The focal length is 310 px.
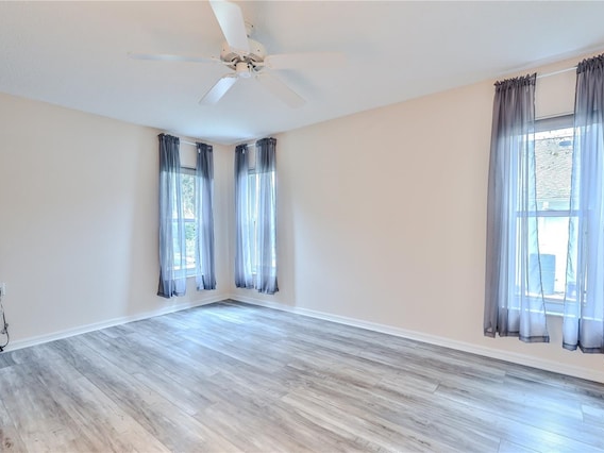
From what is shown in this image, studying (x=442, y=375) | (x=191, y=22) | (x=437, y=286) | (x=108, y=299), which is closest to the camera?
(x=191, y=22)

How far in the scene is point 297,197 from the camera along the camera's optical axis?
444cm

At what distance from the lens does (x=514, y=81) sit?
2732mm

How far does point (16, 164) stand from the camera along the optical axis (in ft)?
10.5

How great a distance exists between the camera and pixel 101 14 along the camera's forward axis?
2.00m

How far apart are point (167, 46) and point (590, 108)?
3.28m

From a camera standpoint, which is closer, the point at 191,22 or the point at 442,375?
the point at 191,22

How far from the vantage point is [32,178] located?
332 centimetres

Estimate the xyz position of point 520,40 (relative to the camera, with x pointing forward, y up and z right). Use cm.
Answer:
(231, 138, 163)

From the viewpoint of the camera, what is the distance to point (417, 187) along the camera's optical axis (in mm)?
3374

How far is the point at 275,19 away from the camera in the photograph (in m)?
2.04

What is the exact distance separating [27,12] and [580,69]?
3955 millimetres

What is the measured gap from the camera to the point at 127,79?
2.84 metres

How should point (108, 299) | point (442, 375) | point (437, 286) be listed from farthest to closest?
point (108, 299) > point (437, 286) > point (442, 375)

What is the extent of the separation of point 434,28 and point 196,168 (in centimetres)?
369

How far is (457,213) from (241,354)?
8.44ft

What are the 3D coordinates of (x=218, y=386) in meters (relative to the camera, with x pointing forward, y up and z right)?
(2.49, -1.27, -0.66)

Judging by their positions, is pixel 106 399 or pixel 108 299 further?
pixel 108 299

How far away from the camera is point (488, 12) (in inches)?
78.6

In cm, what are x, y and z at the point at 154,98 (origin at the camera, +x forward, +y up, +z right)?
(327, 134, -154)

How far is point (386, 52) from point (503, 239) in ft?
6.18

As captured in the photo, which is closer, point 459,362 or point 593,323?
point 593,323

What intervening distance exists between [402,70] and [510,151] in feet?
3.90
